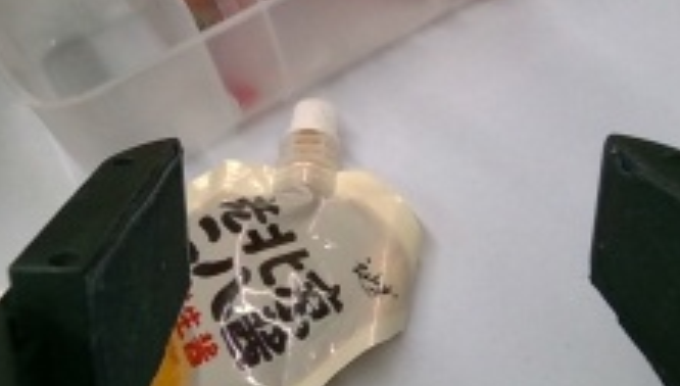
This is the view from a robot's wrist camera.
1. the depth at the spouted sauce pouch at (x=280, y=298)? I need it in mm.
The spouted sauce pouch at (x=280, y=298) sits about 191 millimeters away.
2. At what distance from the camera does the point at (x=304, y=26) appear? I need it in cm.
The depth is 23.9 centimeters.
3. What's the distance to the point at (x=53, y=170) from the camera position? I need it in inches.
10.4 inches, roughly.
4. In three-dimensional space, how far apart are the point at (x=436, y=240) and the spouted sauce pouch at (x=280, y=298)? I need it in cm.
About 5.3 centimeters.
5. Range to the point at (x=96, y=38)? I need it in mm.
It's 320 millimeters away.
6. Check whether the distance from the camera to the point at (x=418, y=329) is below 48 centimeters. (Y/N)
Y
